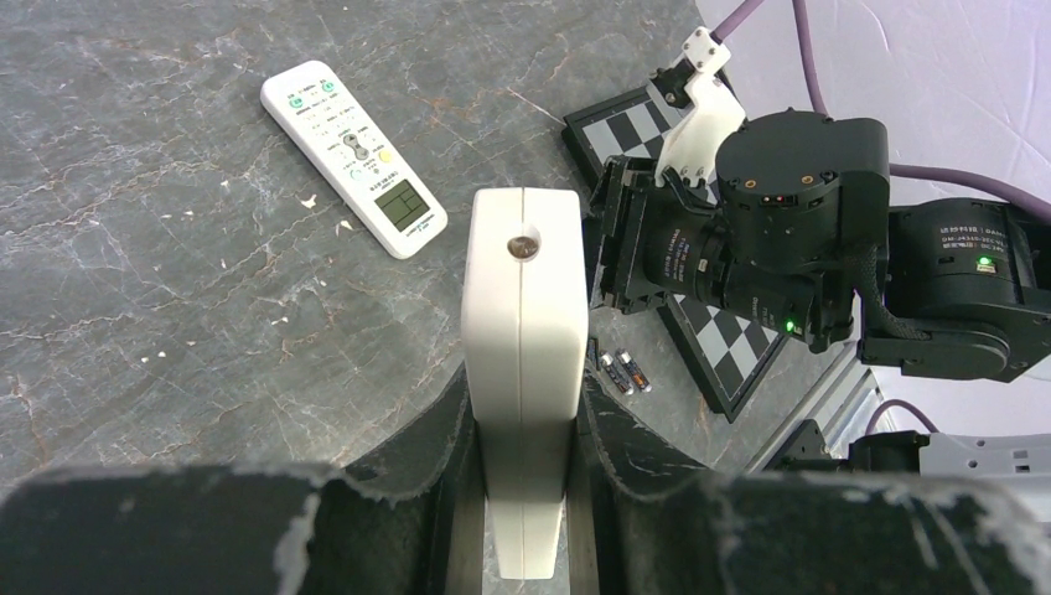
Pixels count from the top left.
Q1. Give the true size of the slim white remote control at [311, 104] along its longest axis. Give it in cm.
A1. 13.0

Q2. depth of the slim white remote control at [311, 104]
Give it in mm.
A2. 321

